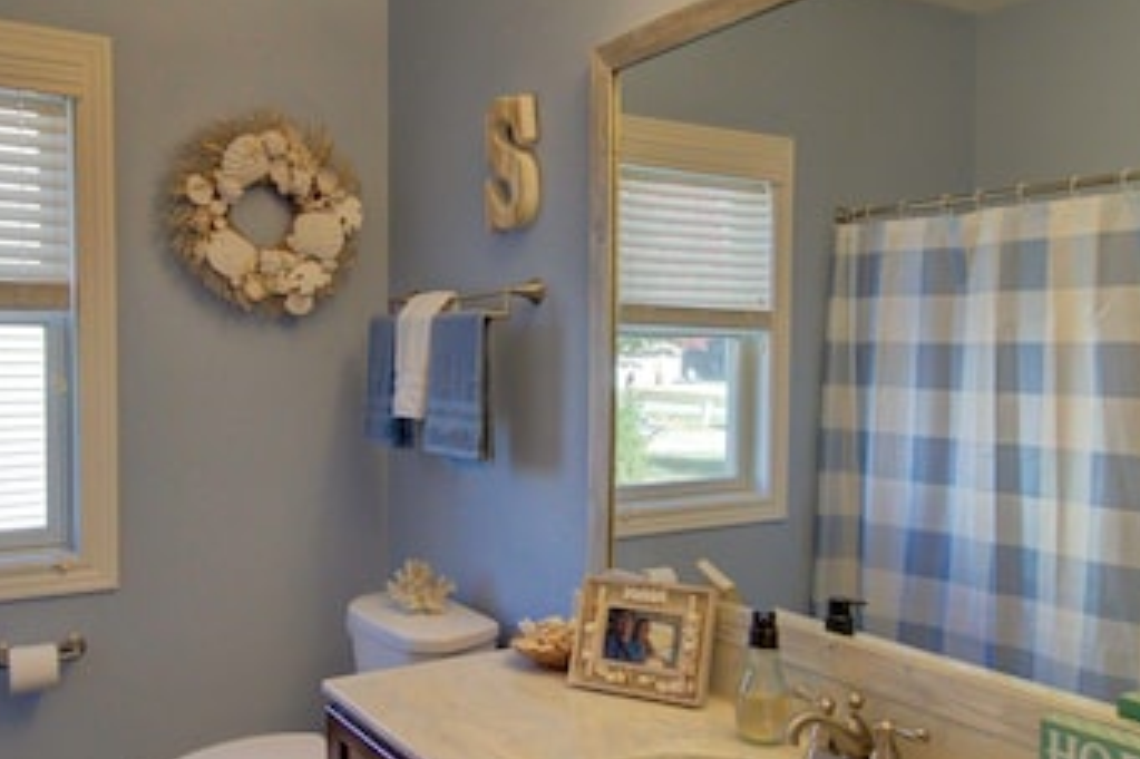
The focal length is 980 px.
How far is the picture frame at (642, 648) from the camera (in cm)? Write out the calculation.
Endpoints: (574, 627), (713, 650)
Real size ≈ 24.4 cm
Size in the image = √((713 - 574)² + (650 - 627)²) = 141 px
Distance from the camera = focal length · real size / size in the image = 980 · 24.4 / 141 = 169.6 cm
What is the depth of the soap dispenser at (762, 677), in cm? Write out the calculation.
Endpoints: (762, 609), (762, 745)
Real size ≈ 20.4 cm
Size in the image = 745 - 609 = 136 px
Distance from the camera = focal length · real size / size in the image = 980 · 20.4 / 136 = 147.0 cm
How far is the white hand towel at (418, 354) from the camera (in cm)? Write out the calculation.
Endpoints: (431, 290), (397, 418)
Real size ≈ 31.9 cm
Size in the image = √((431 - 397)² + (418 - 290)²) = 132 px
Distance from the camera = focal length · real size / size in the image = 980 · 31.9 / 132 = 236.8 cm
